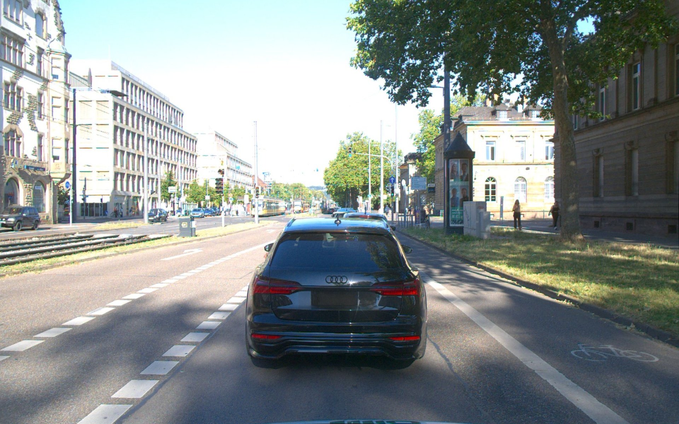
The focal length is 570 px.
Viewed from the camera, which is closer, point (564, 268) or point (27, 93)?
point (564, 268)

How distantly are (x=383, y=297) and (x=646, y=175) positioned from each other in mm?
24626

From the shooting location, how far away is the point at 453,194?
30281 mm

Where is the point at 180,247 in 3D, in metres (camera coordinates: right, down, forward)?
(-6.22, 1.42, 21.59)

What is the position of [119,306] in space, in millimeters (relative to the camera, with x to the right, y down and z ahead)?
(-3440, 1428, 8712)

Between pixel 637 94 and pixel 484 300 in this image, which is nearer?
pixel 484 300

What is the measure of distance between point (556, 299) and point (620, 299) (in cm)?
149

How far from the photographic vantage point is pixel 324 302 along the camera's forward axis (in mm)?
5204

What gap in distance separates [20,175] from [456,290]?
46408mm

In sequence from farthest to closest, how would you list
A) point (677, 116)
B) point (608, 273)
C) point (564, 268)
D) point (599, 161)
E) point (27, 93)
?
1. point (27, 93)
2. point (599, 161)
3. point (677, 116)
4. point (564, 268)
5. point (608, 273)

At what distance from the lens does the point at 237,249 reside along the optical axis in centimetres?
2091

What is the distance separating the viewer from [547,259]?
1561 cm

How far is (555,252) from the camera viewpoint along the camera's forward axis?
17.3 meters

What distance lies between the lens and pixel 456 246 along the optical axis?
21813 mm

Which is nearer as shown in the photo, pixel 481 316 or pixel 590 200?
pixel 481 316

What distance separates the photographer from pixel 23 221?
39994 mm

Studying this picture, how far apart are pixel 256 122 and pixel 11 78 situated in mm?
19761

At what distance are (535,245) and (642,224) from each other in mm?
9326

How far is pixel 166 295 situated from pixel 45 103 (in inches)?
1935

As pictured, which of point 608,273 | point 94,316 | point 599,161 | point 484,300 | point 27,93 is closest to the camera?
point 94,316

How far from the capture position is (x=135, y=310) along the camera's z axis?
28.4ft

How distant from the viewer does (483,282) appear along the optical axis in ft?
41.4

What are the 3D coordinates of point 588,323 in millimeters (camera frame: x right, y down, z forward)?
(3417, 1530, 8004)
